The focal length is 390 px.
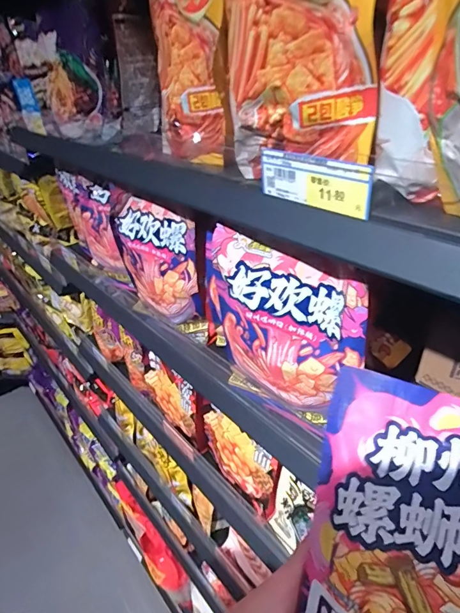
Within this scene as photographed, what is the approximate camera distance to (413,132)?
0.247 meters

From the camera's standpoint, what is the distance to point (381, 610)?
19.7cm

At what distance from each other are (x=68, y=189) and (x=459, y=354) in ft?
2.491

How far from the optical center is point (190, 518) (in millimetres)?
911

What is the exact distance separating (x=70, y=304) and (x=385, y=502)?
1007 mm

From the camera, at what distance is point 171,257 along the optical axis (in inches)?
21.38

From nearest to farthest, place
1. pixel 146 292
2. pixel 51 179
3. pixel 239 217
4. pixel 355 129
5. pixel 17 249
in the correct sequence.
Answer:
pixel 355 129 < pixel 239 217 < pixel 146 292 < pixel 51 179 < pixel 17 249

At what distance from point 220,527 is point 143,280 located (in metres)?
0.610

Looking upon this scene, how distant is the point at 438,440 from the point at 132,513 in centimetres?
133.9

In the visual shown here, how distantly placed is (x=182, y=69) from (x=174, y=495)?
34.66 inches

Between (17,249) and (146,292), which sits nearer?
(146,292)

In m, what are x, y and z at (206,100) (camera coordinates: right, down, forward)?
(-0.023, -0.201, 0.385)

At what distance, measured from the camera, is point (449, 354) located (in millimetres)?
471

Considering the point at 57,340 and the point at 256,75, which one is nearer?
the point at 256,75

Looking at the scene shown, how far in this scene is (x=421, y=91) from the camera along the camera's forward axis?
233 mm

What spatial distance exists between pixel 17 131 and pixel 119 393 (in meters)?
0.626

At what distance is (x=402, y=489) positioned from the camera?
0.214 m

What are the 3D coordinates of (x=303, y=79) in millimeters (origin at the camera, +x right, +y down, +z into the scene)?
(50, -155, 270)

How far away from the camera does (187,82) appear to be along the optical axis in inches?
15.06

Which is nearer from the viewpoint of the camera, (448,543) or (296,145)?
(448,543)

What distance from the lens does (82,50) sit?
52.2cm

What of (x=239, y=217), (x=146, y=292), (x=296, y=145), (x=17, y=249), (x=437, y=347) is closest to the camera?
(x=296, y=145)

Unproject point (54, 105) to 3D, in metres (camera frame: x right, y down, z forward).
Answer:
(-0.280, -0.321, 0.630)
